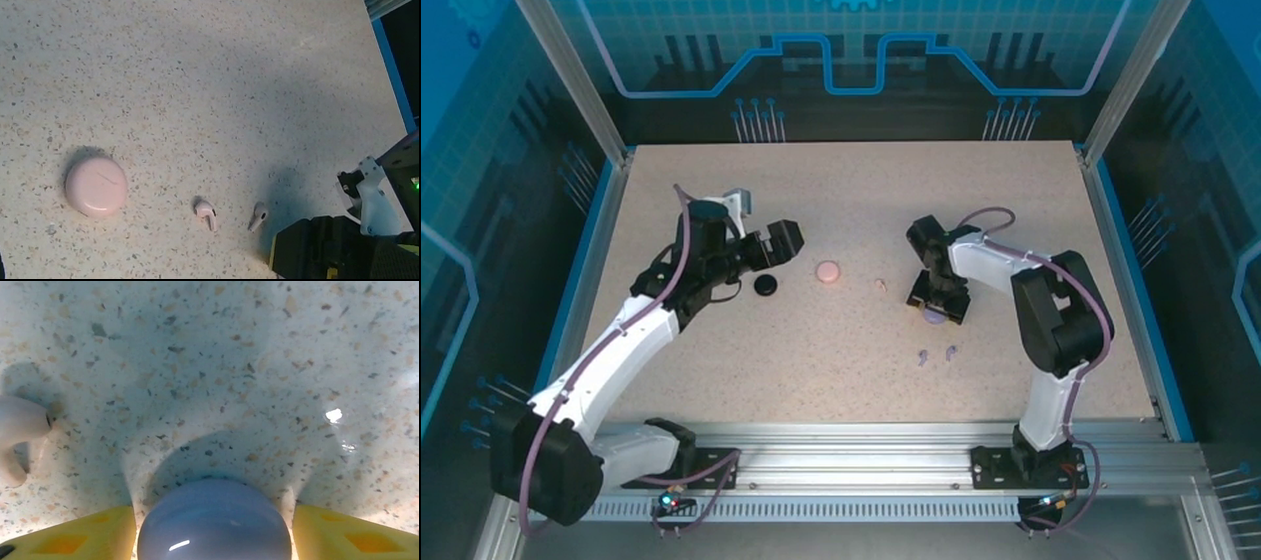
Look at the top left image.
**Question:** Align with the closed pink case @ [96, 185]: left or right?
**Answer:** Left.

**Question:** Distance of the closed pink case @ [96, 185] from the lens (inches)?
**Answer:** ~11.8 inches.

